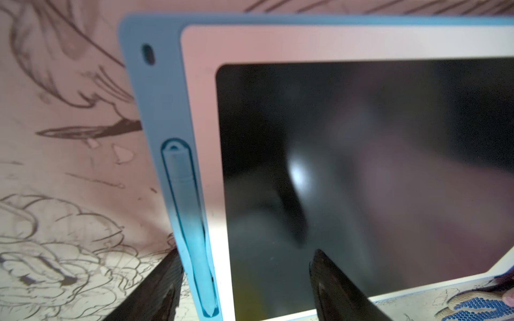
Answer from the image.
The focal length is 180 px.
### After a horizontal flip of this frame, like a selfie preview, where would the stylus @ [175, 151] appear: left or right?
Right

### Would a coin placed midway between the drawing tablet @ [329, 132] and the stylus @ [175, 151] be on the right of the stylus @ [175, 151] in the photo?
Yes

